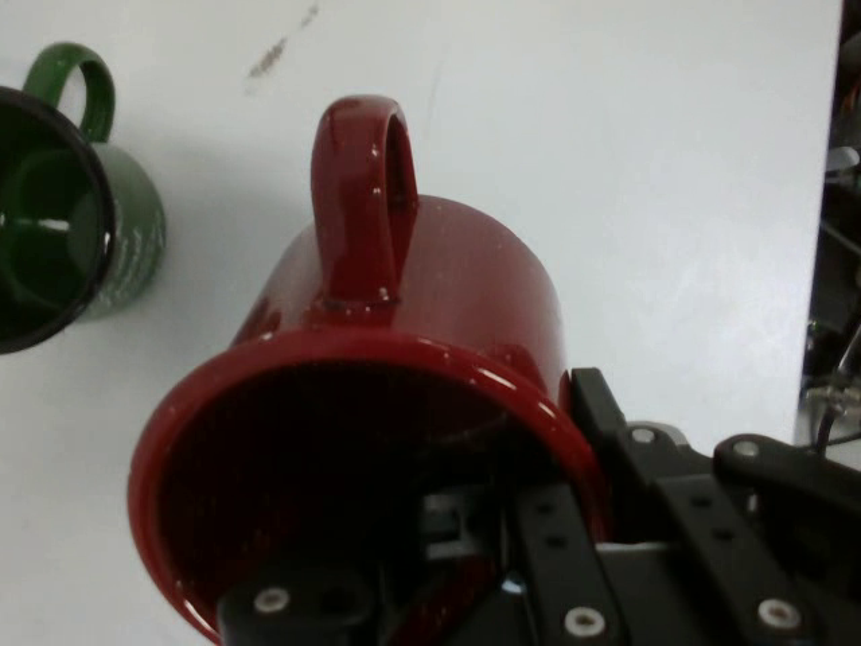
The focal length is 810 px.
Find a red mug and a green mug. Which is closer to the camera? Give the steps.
Red mug: at (398, 335), depth ≈ 12.8 cm
Green mug: at (82, 214), depth ≈ 34.8 cm
Comparison: 12.8 < 34.8
Answer: red mug
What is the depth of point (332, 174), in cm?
13.6
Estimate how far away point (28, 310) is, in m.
0.320
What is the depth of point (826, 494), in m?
0.130
